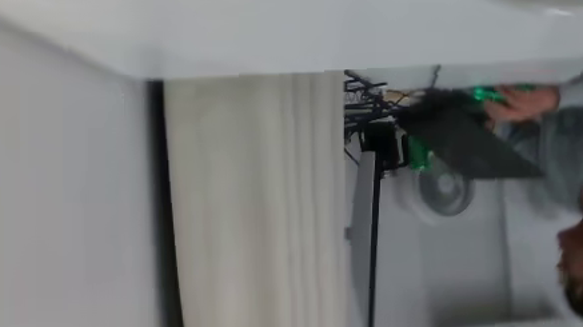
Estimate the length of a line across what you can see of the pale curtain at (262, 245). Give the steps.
True size ≈ 18.8 cm
Endpoints: (176, 248), (347, 243)
Size in the image = sqrt((347 - 176)^2 + (248 - 243)^2) = 171 px
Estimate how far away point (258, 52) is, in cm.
66.2
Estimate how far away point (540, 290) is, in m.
3.025
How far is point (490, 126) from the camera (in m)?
1.743
